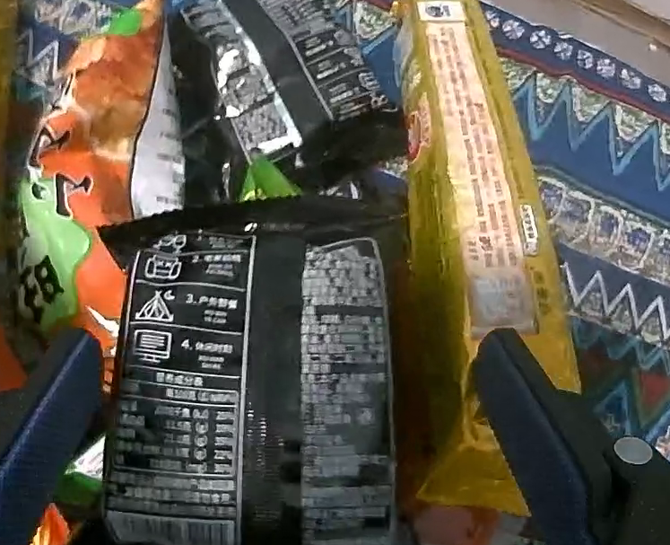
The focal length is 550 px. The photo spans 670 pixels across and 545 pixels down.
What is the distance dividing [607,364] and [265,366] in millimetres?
170

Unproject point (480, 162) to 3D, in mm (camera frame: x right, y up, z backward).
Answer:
(43, 31, -155)

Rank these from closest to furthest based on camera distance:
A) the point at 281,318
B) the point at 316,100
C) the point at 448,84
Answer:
the point at 281,318 → the point at 448,84 → the point at 316,100

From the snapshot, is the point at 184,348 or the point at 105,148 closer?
the point at 184,348

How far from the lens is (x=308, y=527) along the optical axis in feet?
0.377

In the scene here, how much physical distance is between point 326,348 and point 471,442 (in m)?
0.042

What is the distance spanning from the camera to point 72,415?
9.4cm

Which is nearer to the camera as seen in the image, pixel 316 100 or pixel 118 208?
pixel 118 208

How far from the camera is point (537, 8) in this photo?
73.0cm

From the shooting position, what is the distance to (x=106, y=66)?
0.569ft

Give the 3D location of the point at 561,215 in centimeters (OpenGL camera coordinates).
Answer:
(10.4, 2.4, -23.7)

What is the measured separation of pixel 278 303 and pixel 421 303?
0.039 meters

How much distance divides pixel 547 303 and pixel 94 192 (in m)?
0.144

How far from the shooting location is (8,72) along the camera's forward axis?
8.39 inches

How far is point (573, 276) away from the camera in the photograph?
23.4 cm

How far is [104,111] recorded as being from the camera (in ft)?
0.580

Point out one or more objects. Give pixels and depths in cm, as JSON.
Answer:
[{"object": "black packet", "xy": [261, 383], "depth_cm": 12.8}]

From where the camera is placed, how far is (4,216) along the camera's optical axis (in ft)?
0.665
